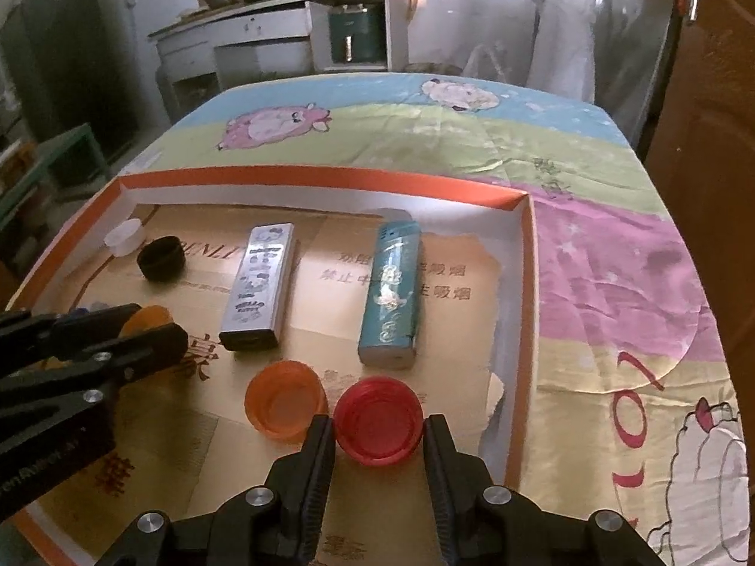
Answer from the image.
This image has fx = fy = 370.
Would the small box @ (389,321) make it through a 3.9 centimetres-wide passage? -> Yes
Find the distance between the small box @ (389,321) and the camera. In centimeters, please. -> It's roughly 14.6 centimetres from the lens.
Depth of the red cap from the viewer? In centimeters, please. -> Somewhere near 12.0 centimetres.
